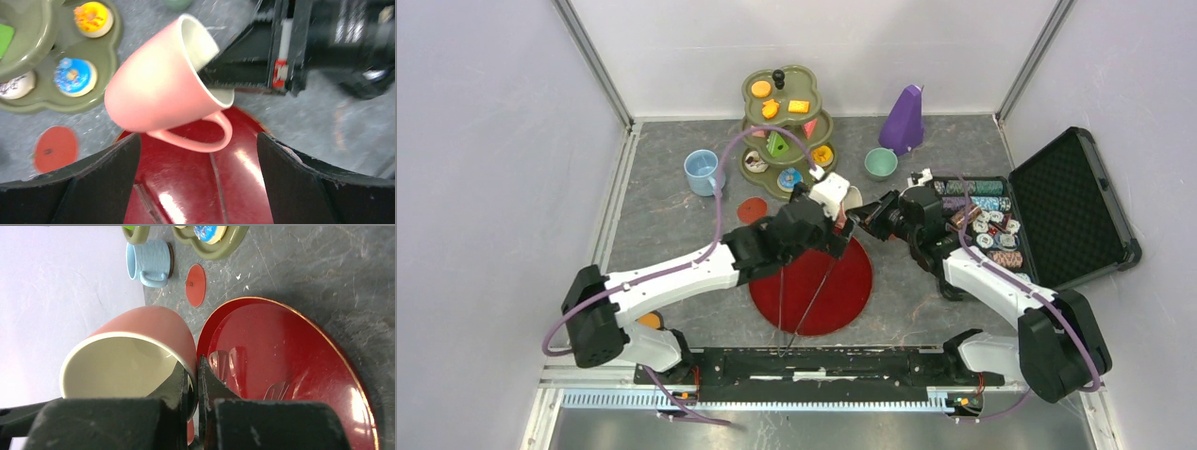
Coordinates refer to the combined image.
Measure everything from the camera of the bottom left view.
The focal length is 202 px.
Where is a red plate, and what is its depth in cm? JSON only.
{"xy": [289, 366], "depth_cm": 25.3}
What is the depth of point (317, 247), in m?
0.208
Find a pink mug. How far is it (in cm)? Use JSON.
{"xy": [149, 325], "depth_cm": 11.7}
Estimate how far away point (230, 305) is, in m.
0.310
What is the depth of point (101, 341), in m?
0.138
